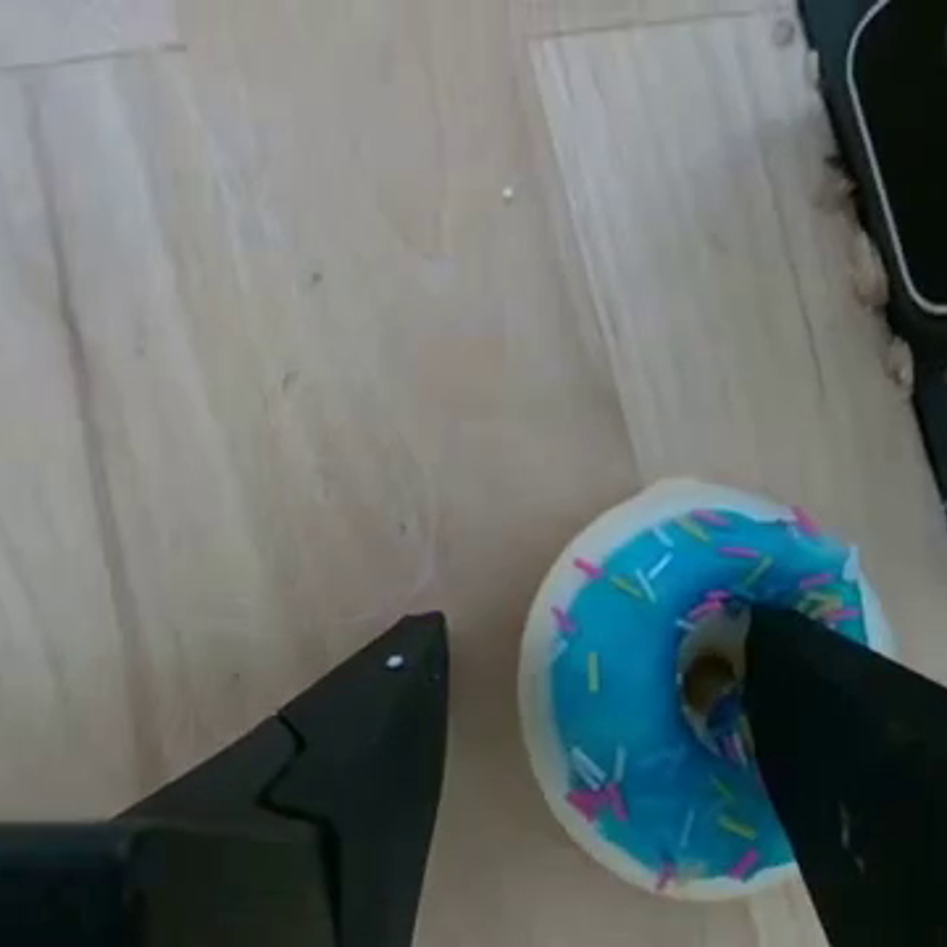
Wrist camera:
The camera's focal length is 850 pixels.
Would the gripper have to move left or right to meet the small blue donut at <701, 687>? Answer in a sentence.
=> With respect to the fingers, the small blue donut at <701, 687> is located on the right.
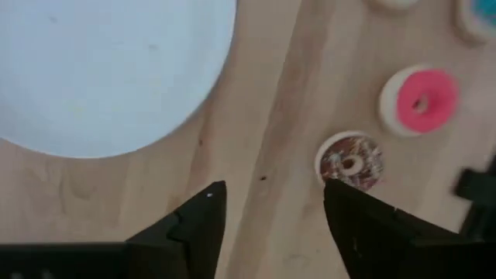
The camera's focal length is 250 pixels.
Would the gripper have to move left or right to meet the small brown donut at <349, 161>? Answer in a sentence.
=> With respect to the fingers, the small brown donut at <349, 161> is located on the right.
